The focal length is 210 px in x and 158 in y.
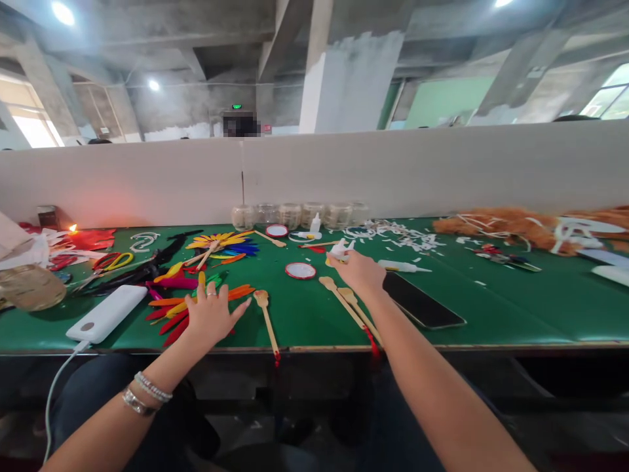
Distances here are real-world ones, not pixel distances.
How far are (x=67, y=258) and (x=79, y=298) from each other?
266 mm

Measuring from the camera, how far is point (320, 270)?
561mm

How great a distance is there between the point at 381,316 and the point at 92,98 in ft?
24.991

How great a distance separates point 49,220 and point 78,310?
61.4 cm

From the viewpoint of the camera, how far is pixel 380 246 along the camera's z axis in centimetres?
75.3

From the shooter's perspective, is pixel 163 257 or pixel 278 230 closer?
pixel 163 257

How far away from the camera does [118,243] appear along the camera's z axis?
54.1 centimetres

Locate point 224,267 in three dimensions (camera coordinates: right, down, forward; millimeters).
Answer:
(-232, 112, 508)

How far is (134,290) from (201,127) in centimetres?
784.9

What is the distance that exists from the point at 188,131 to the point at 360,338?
7770mm

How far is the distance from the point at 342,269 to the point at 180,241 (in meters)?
0.522

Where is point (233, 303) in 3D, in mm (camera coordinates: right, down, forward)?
(-159, 186, 396)

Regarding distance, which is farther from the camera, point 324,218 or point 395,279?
point 324,218

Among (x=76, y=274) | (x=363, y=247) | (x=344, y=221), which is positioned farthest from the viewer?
(x=344, y=221)

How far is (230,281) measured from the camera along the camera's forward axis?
456 mm

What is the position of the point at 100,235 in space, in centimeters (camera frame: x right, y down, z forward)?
(-81.8, -0.4, 57.9)

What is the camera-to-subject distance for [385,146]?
1339mm

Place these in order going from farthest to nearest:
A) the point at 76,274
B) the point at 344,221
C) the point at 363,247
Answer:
1. the point at 344,221
2. the point at 363,247
3. the point at 76,274

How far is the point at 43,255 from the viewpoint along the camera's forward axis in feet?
1.298

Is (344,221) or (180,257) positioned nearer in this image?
(180,257)

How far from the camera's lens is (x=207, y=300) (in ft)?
1.062

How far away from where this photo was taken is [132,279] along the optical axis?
38.4cm

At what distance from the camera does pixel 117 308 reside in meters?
0.297
